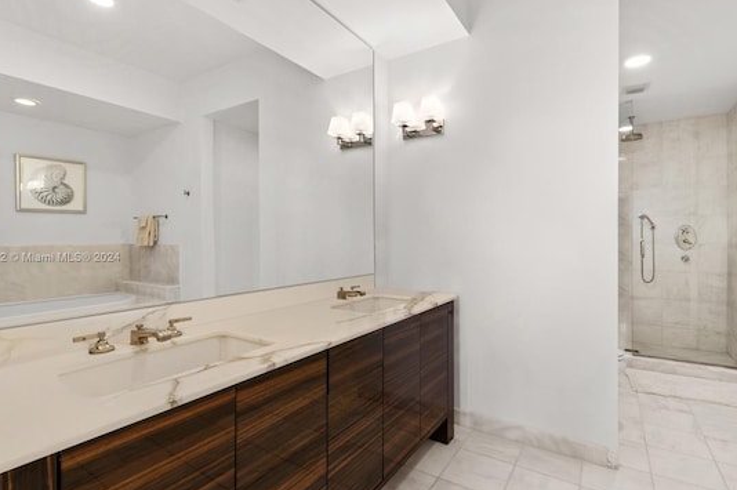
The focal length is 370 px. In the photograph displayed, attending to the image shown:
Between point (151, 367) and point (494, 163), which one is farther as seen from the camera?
point (494, 163)

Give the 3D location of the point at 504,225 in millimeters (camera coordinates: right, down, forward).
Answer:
(806, -109, 2167)

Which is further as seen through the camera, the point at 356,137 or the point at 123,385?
the point at 356,137

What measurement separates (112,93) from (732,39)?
3.43m

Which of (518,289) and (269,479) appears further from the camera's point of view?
(518,289)

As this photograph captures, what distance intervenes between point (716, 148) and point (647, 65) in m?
1.85

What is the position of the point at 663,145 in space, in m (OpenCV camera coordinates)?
(3.20, -1.07, 3.94)

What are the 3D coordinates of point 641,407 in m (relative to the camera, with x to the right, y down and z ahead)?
(1.95, 1.17, 2.54)

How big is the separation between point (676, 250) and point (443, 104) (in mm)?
3373

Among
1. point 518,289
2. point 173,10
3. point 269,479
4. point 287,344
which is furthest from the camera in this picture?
point 518,289

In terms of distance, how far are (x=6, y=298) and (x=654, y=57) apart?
3.69 m

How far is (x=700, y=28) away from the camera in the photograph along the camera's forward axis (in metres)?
2.22

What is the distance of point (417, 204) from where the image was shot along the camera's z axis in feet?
8.15

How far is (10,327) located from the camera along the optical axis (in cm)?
110

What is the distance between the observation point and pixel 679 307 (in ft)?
12.7

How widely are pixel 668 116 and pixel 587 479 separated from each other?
3831mm

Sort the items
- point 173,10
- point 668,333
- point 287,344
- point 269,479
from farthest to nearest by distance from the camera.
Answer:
point 668,333
point 173,10
point 287,344
point 269,479

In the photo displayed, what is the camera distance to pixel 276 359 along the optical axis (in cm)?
105

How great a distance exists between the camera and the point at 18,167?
112 cm

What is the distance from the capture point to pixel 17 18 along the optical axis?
113 cm

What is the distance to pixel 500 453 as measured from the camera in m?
2.00

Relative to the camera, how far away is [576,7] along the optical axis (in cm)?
197

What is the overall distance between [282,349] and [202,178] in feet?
2.69
